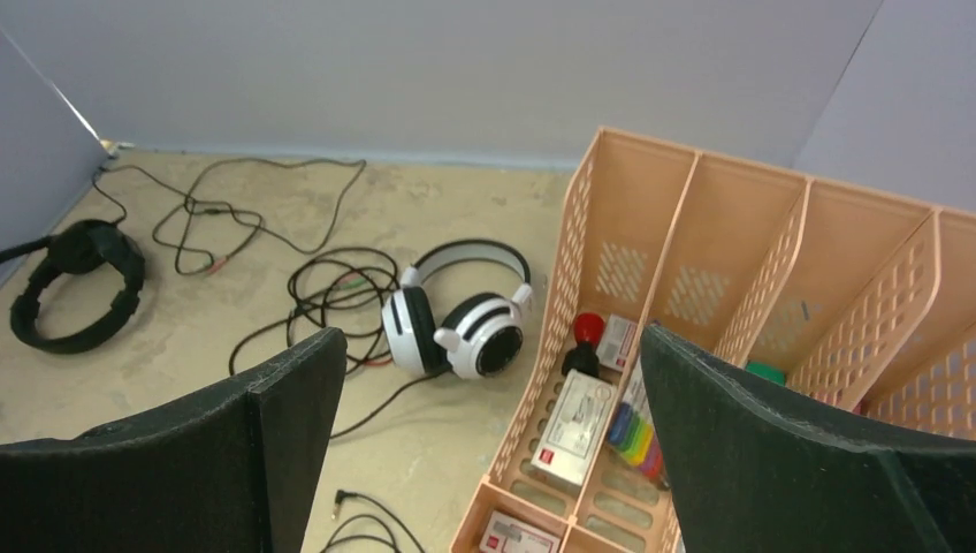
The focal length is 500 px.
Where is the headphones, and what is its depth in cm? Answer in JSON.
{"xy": [472, 346], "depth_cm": 51.7}
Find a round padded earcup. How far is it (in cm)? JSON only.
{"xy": [414, 296], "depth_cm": 54.6}
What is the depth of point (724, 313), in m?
0.501
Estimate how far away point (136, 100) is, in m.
0.829
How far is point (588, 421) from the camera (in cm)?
50.9
